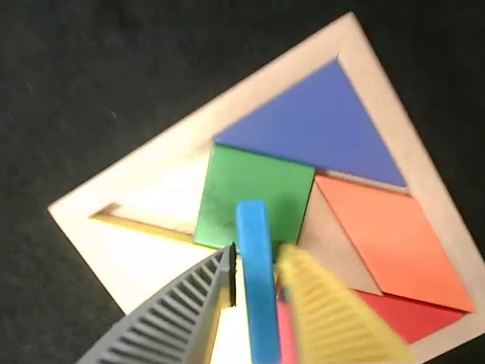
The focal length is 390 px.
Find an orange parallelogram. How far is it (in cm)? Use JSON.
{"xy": [391, 246], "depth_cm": 13.5}
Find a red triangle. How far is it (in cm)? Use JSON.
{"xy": [419, 319], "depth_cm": 14.1}
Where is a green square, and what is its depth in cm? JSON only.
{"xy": [248, 175], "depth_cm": 13.0}
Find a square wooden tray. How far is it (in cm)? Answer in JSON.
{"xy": [393, 127], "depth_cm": 12.8}
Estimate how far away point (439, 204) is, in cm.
13.3
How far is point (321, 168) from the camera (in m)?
0.131
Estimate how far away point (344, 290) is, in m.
0.105
